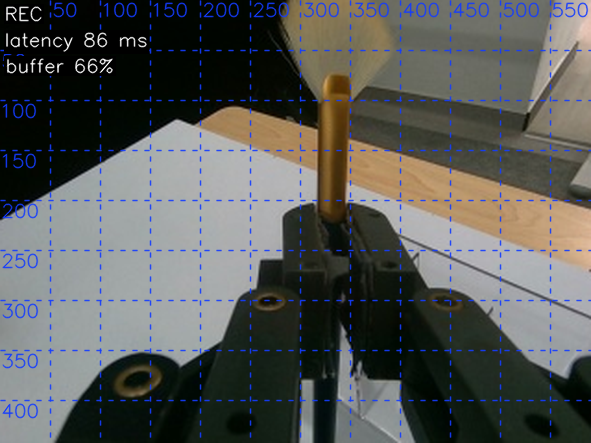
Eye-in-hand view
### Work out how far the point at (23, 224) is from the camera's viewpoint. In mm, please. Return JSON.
{"result_mm": 444}

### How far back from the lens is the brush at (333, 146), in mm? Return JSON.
{"result_mm": 98}

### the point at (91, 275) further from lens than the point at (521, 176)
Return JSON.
{"result": false}

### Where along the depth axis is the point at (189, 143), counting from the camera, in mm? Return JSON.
{"result_mm": 528}

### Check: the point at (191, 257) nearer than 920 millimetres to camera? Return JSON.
{"result": true}

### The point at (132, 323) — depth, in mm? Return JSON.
{"result_mm": 322}

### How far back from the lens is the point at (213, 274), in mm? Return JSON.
{"result_mm": 351}

